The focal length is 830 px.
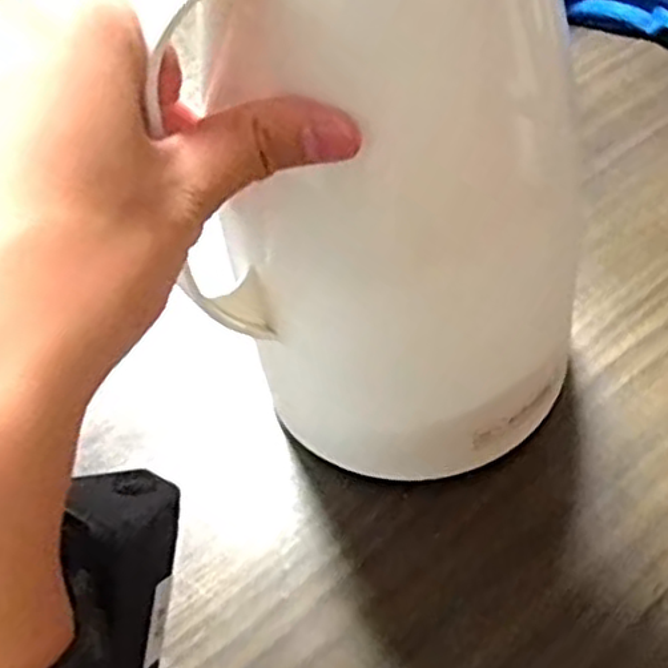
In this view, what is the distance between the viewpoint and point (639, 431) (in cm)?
38.4

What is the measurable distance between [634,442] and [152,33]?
0.923 feet

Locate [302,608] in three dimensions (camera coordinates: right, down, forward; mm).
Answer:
(-12, 118, 359)

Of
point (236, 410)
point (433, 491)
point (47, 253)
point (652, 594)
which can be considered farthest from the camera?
point (236, 410)

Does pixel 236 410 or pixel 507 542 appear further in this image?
pixel 236 410

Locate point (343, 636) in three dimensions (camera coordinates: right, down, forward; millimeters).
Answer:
(5, 127, 348)

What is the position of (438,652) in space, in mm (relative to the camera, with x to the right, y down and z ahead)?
(44, 131, 337)

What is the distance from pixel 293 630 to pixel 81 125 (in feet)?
0.80

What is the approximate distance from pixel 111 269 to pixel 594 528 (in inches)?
10.28

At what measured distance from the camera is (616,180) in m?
0.48

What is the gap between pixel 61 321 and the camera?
17.2 centimetres

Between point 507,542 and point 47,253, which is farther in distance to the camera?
point 507,542

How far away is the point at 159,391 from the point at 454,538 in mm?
167

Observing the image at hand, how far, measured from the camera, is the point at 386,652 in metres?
0.34

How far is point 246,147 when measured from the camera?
0.23 meters

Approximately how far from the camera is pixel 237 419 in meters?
0.41

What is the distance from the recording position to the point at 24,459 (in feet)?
0.52

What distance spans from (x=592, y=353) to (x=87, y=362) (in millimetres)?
303

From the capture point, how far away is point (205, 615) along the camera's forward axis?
0.36 metres

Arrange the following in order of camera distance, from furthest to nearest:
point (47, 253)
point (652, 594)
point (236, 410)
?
point (236, 410) > point (652, 594) > point (47, 253)

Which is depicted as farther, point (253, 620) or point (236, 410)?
point (236, 410)

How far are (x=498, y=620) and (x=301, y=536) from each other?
95mm

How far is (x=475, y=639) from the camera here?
338 mm
